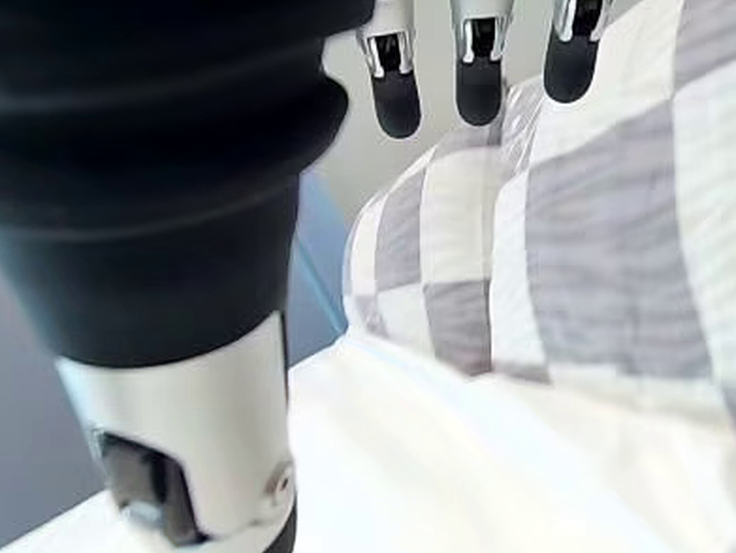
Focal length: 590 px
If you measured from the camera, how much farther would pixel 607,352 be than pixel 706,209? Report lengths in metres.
0.082

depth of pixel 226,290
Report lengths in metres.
0.090

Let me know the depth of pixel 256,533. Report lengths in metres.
0.121

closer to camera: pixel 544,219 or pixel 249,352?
pixel 249,352

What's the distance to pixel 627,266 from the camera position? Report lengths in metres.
0.355

